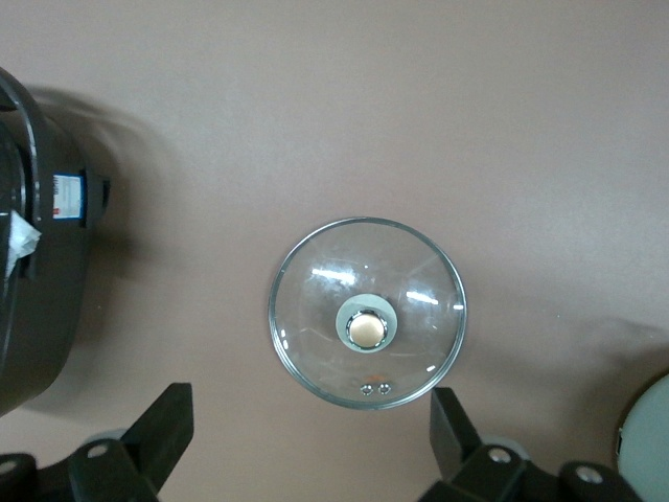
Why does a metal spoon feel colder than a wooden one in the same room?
Metal conducts heat away from your hand faster than wood does.
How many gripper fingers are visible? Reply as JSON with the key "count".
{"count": 2}
depth of point (x=489, y=245)
Roughly is fine. Say it as you would aloud.
forty-eight centimetres
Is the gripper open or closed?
The gripper is open, with its two fingers spread apart.
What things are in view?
A round glass lid, a dark object with a handle, part of a pale green object, and two black gripper fingers.
